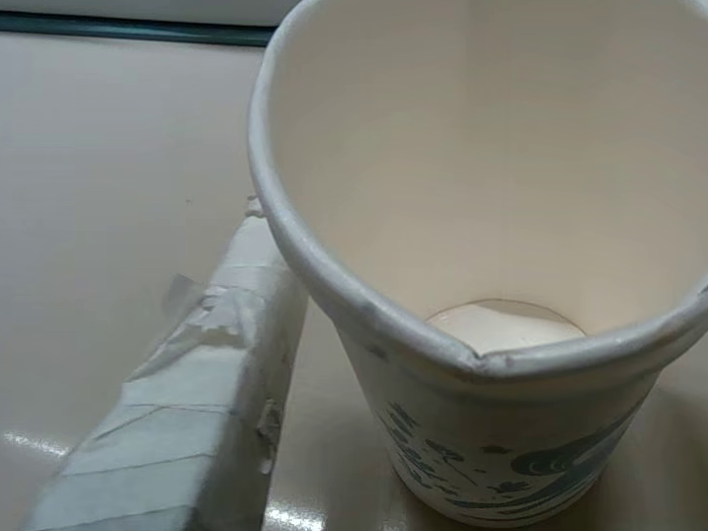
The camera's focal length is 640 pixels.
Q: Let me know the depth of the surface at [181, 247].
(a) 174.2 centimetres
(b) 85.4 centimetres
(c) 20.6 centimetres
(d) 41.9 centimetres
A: c
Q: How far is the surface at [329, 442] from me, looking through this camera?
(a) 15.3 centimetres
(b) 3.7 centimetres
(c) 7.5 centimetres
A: a
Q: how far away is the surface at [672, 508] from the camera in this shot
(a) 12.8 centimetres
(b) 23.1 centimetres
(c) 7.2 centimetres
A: a
